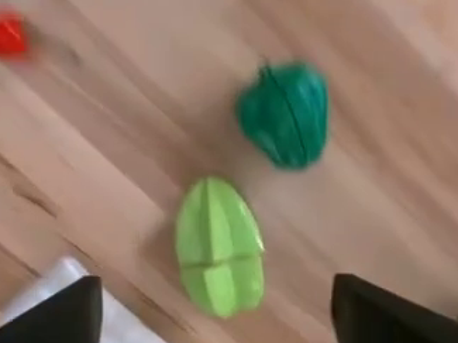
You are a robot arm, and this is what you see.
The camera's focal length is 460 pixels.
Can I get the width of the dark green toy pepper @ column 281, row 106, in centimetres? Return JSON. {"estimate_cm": 4.4}
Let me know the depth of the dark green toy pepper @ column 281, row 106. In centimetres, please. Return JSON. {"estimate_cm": 22.2}
